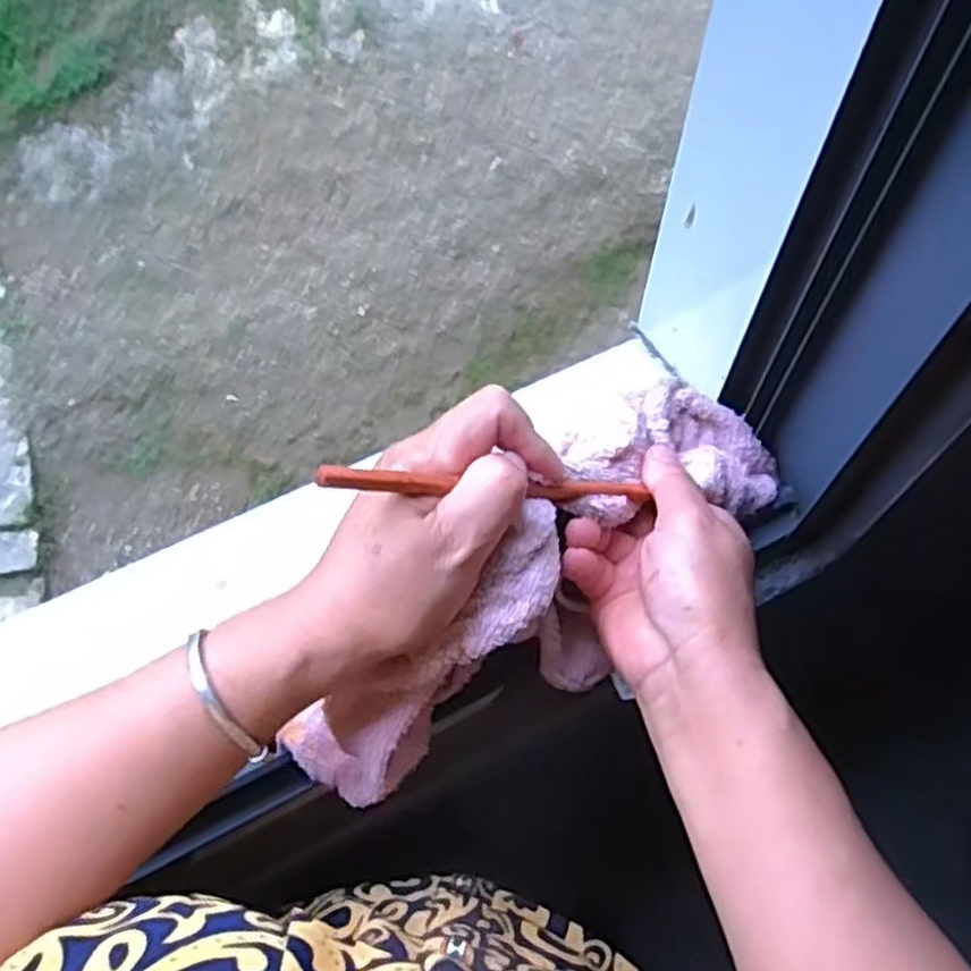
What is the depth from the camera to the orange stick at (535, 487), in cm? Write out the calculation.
Opposite edges: (316, 478), (650, 495)
True span across the view ≈ 13.0 cm
Apparent span = √((650 - 316)² + (495 - 478)²) = 334 px
Focal length ≈ 790 px
Depth = focal length × true span / apparent span = 790 × 13.0 / 334 = 30.7 cm
